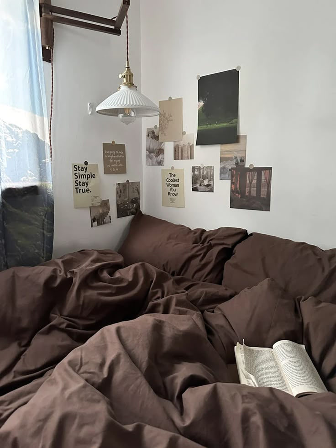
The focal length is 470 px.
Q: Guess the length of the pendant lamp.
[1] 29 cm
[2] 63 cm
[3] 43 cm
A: 3
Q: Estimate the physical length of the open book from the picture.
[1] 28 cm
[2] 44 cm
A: 1
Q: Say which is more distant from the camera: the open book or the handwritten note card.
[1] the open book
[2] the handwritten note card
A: 2
